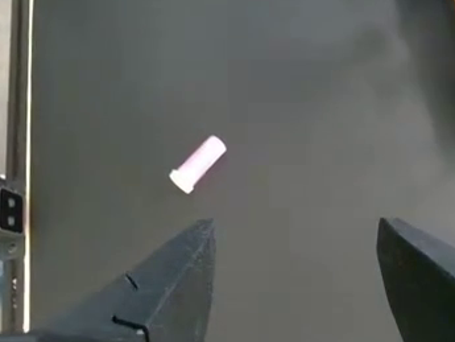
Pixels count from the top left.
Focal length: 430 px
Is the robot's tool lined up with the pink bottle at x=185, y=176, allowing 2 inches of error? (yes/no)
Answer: no
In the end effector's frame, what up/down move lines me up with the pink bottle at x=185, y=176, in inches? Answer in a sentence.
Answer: Move 4.3 inches down.
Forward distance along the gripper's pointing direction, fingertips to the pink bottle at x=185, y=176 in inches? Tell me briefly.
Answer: 12.5 inches or so.
